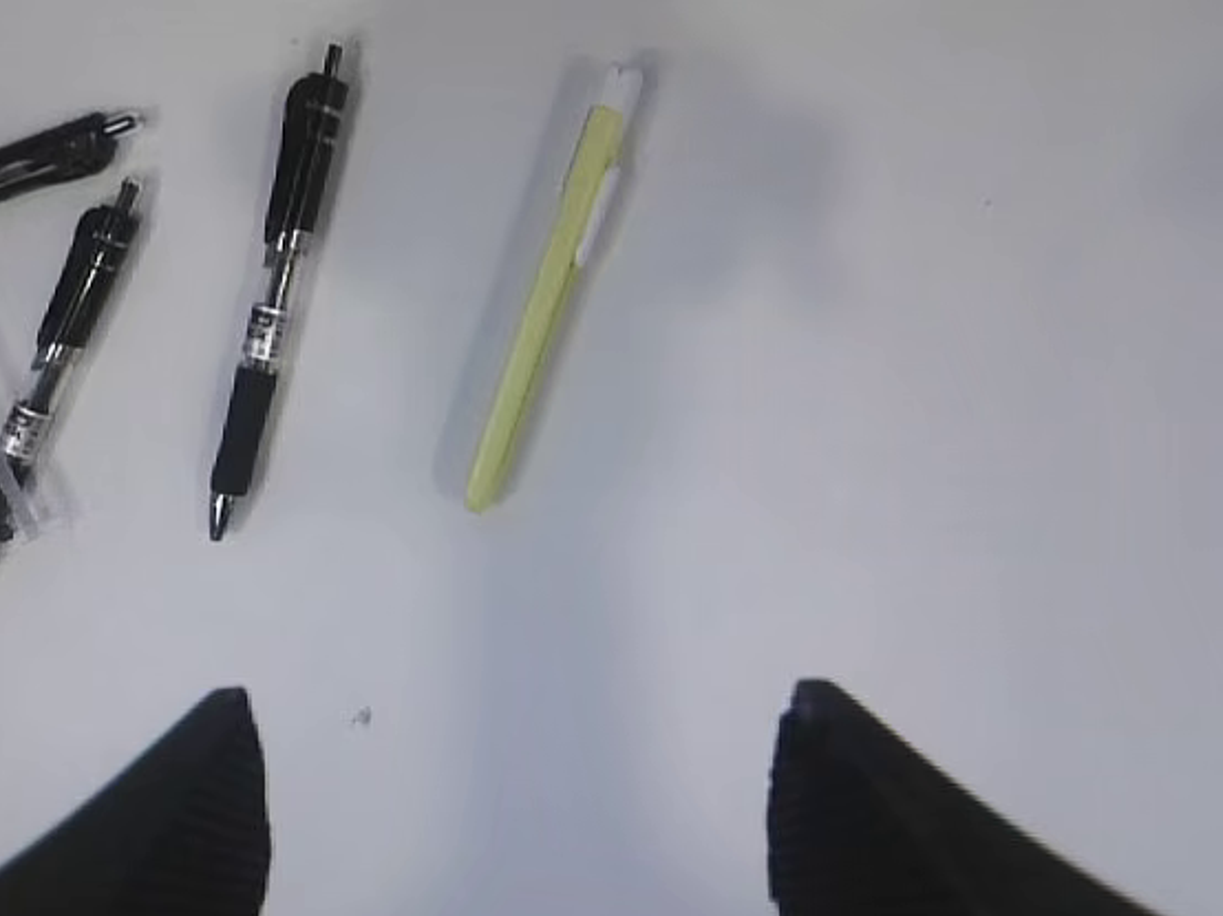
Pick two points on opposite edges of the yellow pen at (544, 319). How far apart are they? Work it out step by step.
Actual span ≈ 12.6 cm
Edge pixels: (481, 511), (628, 69)
Span in pixels = √((628 − 481)² + (511 − 69)²) = 466 px
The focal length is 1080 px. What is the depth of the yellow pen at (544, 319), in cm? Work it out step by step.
Depth = focal length × actual span ÷ span in pixels = 1080 × 12.6 ÷ 466 = 29.2 cm
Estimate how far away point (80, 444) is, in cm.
34.1
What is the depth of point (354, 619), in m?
0.33
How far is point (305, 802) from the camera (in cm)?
34.4
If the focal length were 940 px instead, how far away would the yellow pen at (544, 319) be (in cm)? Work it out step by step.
Depth = focal length × actual span ÷ span in pixels = 940 × 12.6 ÷ 466 = 25.4 cm
